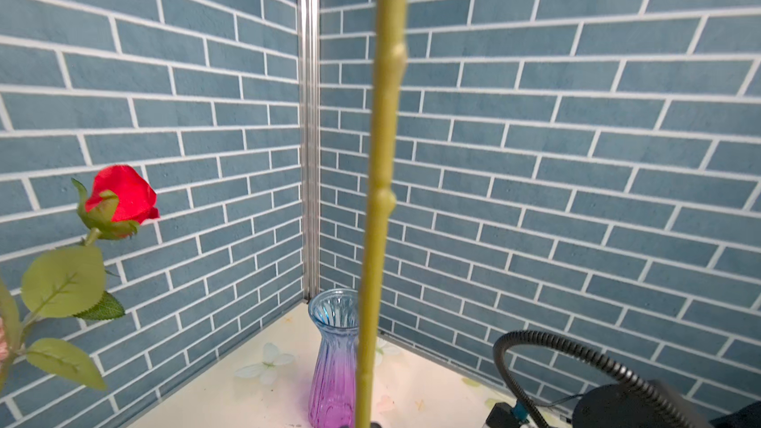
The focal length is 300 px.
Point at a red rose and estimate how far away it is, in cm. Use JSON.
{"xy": [120, 179], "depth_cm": 26.9}
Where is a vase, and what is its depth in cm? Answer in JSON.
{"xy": [334, 304], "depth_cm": 45.0}
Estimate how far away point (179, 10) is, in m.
0.422
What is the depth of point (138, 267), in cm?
47.3
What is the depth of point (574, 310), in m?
0.546
